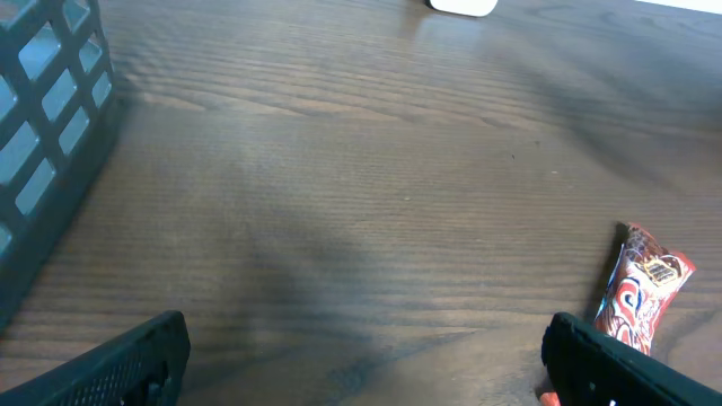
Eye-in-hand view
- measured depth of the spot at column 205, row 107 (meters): 0.282
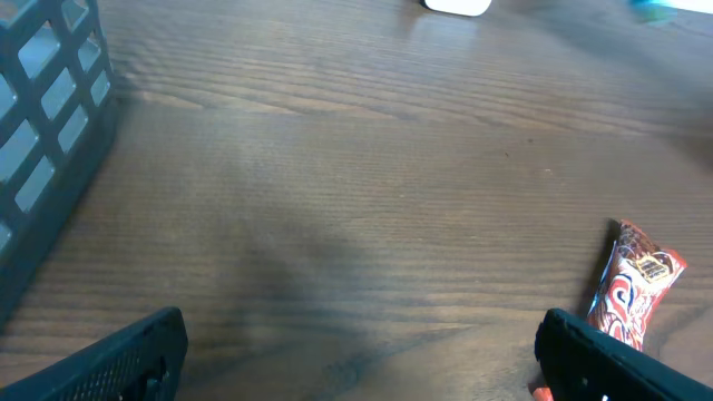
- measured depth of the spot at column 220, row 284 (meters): 0.204
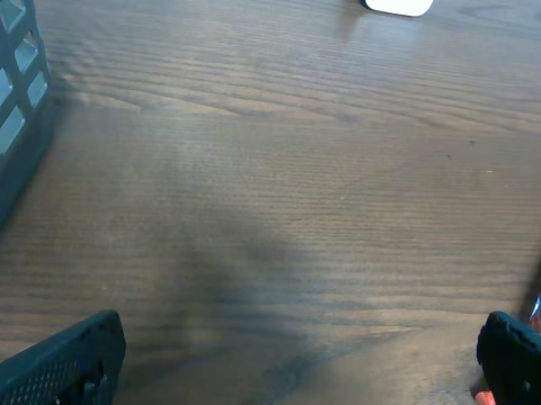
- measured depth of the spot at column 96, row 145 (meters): 0.262
